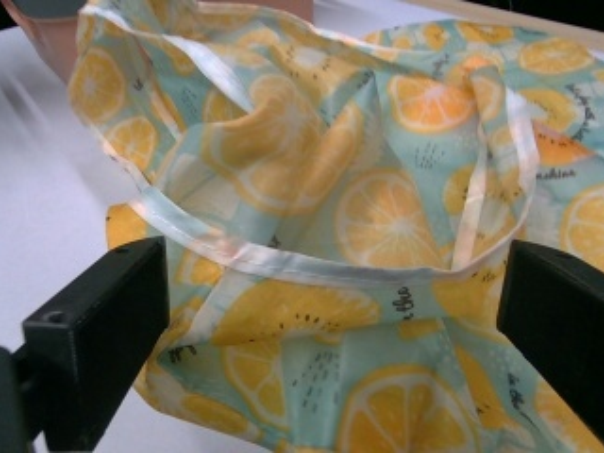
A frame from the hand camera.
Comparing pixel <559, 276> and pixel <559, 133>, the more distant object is pixel <559, 133>.
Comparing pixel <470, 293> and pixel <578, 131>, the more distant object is pixel <578, 131>.
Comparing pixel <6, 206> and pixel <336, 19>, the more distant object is pixel <336, 19>.
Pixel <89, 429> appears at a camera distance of 64 mm.
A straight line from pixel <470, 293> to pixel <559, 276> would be 91 mm long.
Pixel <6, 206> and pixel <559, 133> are 346 mm apart.
